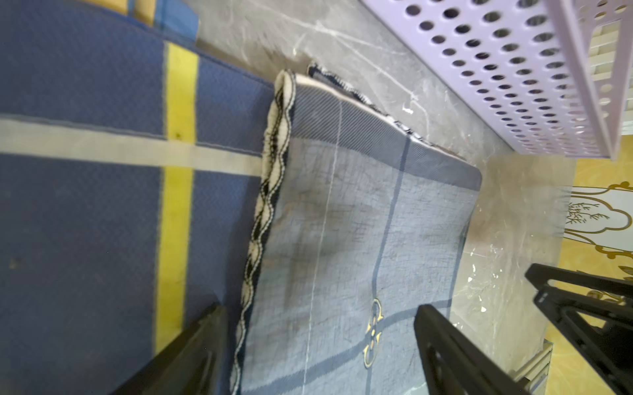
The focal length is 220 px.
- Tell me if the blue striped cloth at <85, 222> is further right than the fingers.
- No
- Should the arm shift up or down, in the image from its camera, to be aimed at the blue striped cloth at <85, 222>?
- Up
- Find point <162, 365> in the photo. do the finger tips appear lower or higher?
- Higher
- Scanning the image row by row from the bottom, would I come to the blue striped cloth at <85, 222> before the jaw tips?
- No
